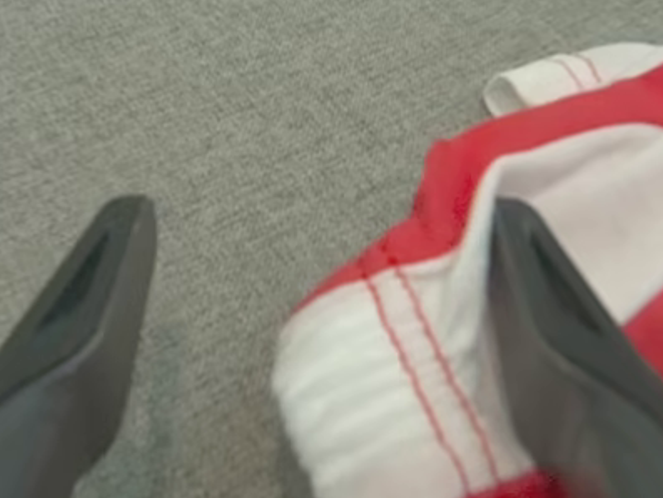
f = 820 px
camera distance: the point at (430, 67) less than the point at (201, 383)? Return JSON.
Answer:
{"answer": false}
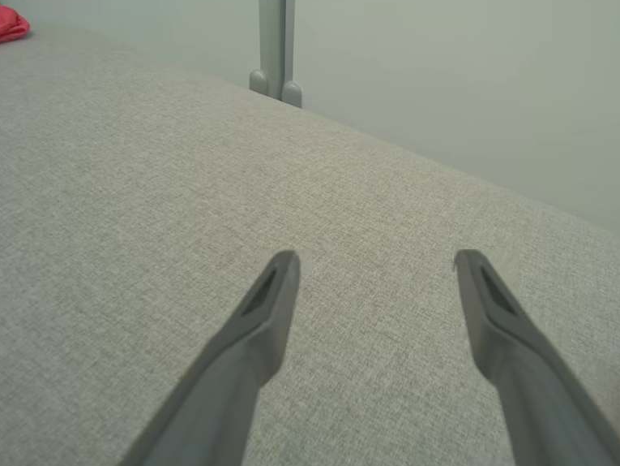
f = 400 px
camera distance: the point at (137, 28) less than the point at (148, 156)? Return JSON.
Answer:
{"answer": false}
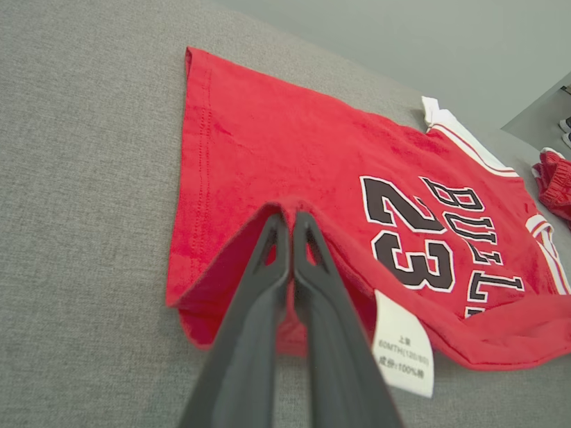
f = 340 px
camera distance: the point at (439, 260) less than the point at (77, 296)? Return JSON.
Answer:
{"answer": false}
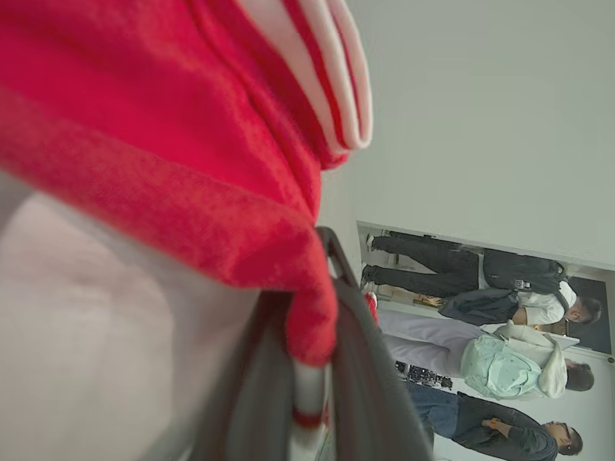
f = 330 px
camera distance: the point at (44, 278) less than the point at (571, 159)? Return JSON.
Answer:
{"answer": true}
